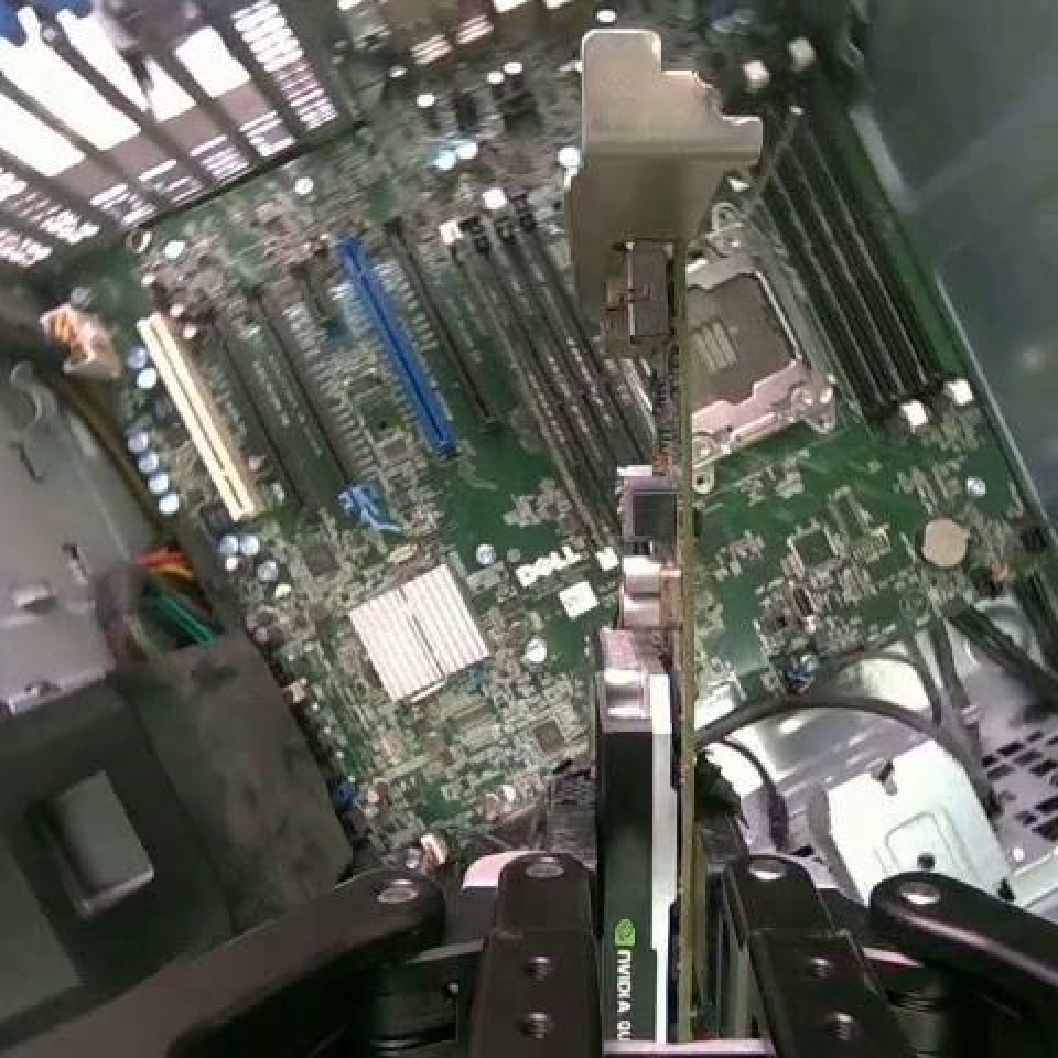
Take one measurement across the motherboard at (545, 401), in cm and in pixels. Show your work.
Real size ≈ 31.1 cm
Edges: (201, 568), (898, 232)
Size in the image = sqrt((898 - 201)^2 + (568 - 232)^2) = 774 px
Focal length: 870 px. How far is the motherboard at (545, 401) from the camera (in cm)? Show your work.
Distance = focal length * real size / size in the image = 870 * 31.1 / 774 = 35.0 cm
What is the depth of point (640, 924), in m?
0.13
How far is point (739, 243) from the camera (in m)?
0.35
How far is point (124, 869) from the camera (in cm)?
22.4
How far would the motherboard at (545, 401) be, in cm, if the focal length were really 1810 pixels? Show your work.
Distance = focal length * real size / size in the image = 1810 * 31.1 / 774 = 72.7 cm
